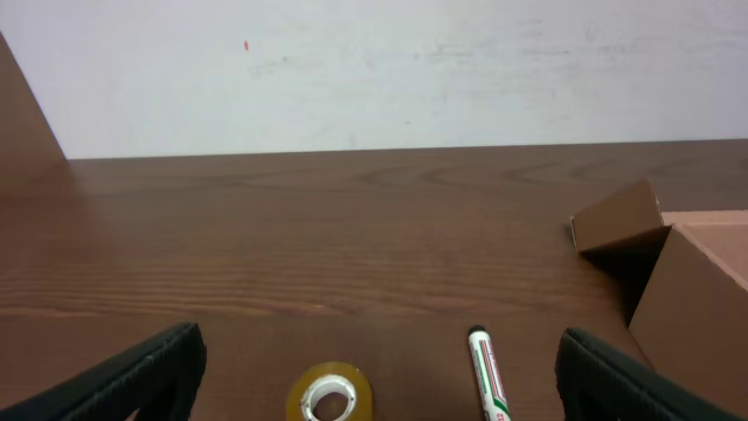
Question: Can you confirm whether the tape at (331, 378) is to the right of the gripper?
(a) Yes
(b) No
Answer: b

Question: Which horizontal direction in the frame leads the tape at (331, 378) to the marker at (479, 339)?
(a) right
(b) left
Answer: a

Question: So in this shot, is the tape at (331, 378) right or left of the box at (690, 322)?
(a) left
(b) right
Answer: a

